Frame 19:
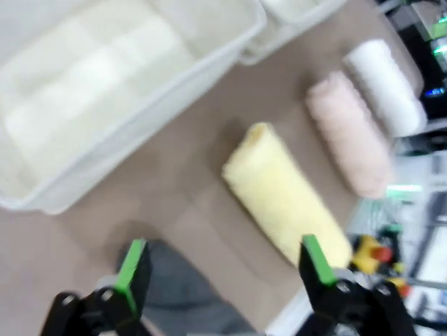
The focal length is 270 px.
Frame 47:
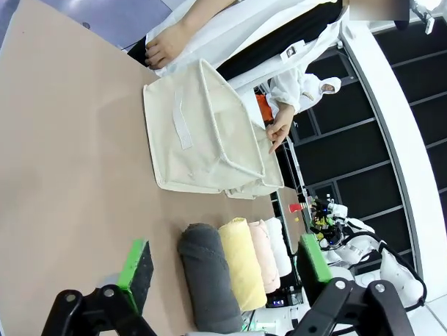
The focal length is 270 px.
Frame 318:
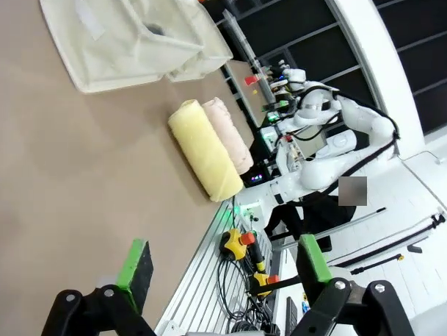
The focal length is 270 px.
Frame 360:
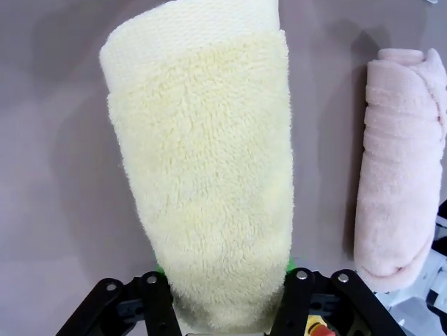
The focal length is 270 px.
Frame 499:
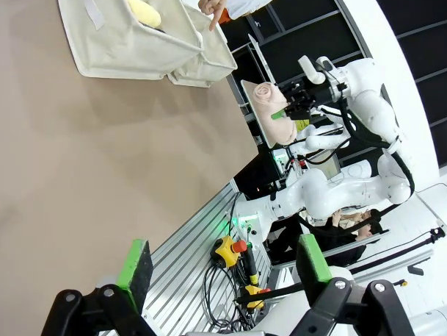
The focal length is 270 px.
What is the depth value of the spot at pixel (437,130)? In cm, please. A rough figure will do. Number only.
376

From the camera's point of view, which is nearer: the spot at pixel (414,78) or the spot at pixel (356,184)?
spot at pixel (356,184)

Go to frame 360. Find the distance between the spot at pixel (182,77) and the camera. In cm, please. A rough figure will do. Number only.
7

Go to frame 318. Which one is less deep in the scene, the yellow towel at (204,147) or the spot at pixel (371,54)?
yellow towel at (204,147)

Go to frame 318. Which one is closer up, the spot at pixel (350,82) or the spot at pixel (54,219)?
spot at pixel (54,219)

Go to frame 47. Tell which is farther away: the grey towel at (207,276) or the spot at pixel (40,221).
grey towel at (207,276)

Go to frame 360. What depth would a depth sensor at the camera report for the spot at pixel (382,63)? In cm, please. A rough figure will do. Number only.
17

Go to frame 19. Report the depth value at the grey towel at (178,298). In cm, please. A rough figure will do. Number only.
25

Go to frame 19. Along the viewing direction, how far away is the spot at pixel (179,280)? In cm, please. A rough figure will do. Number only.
25

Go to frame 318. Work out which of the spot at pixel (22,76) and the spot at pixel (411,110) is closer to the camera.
spot at pixel (22,76)

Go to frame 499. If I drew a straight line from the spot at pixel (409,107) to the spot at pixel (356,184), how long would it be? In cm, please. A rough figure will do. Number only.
421

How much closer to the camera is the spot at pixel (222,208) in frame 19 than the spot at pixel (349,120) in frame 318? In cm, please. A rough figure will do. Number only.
71

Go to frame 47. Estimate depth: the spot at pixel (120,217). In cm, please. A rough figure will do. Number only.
35

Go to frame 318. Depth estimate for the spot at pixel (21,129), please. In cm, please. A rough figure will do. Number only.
23

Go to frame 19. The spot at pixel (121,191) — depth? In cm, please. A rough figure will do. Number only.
29

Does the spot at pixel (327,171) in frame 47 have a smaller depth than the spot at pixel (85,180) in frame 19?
no

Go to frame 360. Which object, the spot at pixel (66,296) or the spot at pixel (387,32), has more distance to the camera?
spot at pixel (387,32)

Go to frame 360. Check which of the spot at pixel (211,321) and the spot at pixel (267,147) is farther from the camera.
spot at pixel (211,321)

